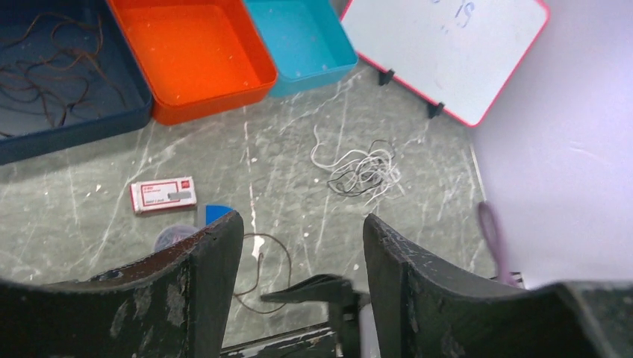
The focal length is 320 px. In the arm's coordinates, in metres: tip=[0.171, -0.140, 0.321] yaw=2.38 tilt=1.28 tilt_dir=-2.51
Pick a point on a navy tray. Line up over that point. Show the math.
Navy tray: pixel (45, 138)
Spot straight below the gripper: (179, 265)
Offset right in the image: about -0.157 m
Offset up in the image: about 0.115 m
Image right, in the arm's axes = (cos(yaw), sin(yaw)) = (cos(2.38), sin(2.38)) = (-0.724, 0.690)
Image up, in the arm's axes = (-sin(yaw), cos(yaw)) = (-0.690, -0.724)
Move = offset right * image right + offset up * image up = -0.157 * (-0.724, 0.690) + 0.115 * (-0.690, -0.724) = (0.034, -0.192) m
Target = tip + move = (0.171, -0.140) + (0.034, -0.192) = (0.205, -0.332) m
Length of the move = sqrt(0.034^2 + (-0.192)^2) = 0.195 m
Lined up already (within 0.02 m)? 0.195 >= 0.02, so no
